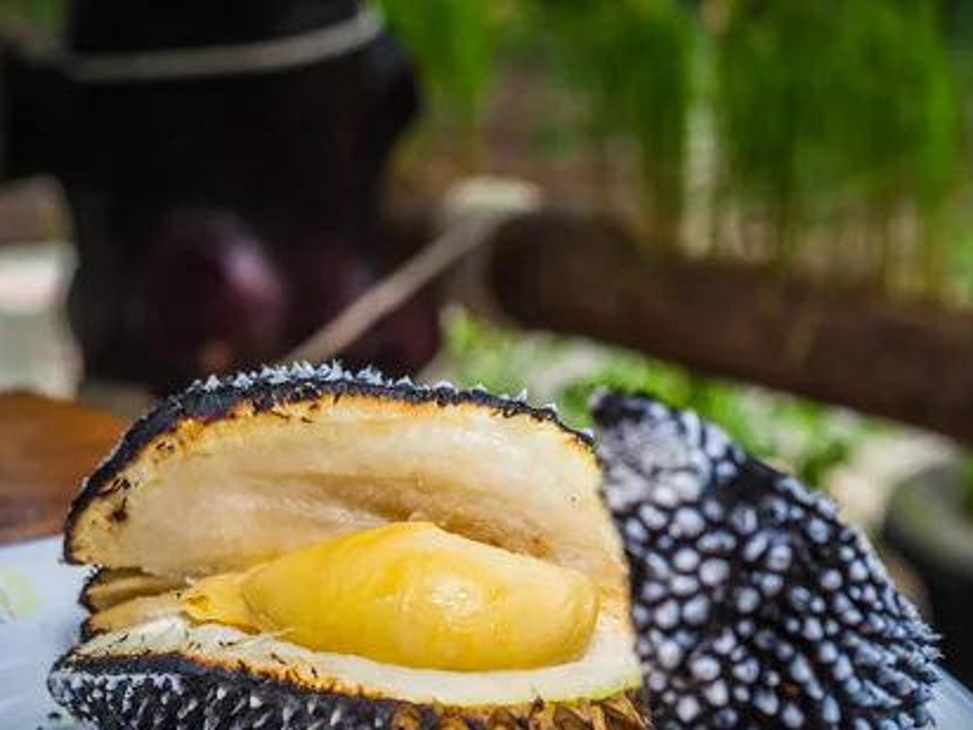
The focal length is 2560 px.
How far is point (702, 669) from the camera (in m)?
0.512
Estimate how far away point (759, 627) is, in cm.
51.8
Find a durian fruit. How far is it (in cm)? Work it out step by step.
Pixel: (360, 594)
Endpoints: (67, 532), (634, 655)
Size in pixels = √((634 − 67)² + (655 − 532)²) = 580 px
Actual size ≈ 13.3 cm
Distance = focal length × actual size / size in pixels = 2560 × 13.3 / 580 = 58.7 cm
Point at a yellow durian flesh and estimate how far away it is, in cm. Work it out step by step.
Pixel: (409, 603)
Endpoints: (187, 589), (593, 613)
Size in pixels = √((593 − 187)² + (613 − 589)²) = 407 px
Actual size ≈ 9.2 cm
Distance = focal length × actual size / size in pixels = 2560 × 9.2 / 407 = 57.9 cm
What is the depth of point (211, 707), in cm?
56.8
